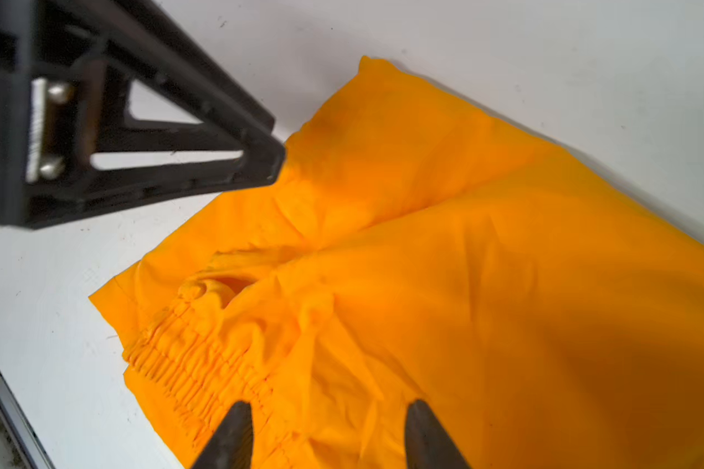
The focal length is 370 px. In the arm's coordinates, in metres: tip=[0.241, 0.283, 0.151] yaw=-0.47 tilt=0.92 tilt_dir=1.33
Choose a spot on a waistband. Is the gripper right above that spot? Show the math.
Waistband: pixel (196, 372)
Spot straight below the gripper: (383, 400)
Error right in the image ≈ -0.098 m
Error up in the image ≈ 0.013 m
Image right, in the arm's axes = (cos(yaw), sin(yaw)) = (cos(-0.47), sin(-0.47)) = (0.892, -0.453)
Image up, in the arm's axes = (-sin(yaw), cos(yaw)) = (0.453, 0.892)
Move = error right * image right + error up * image up = -0.098 * (0.892, -0.453) + 0.013 * (0.453, 0.892) = (-0.082, 0.056) m
Target = tip + move = (0.241, 0.283) + (-0.082, 0.056) = (0.159, 0.339) m
Length of the move = sqrt((-0.082)^2 + 0.056^2) = 0.099 m
Lined up (within 0.02 m)? 0.099 >= 0.02, so no
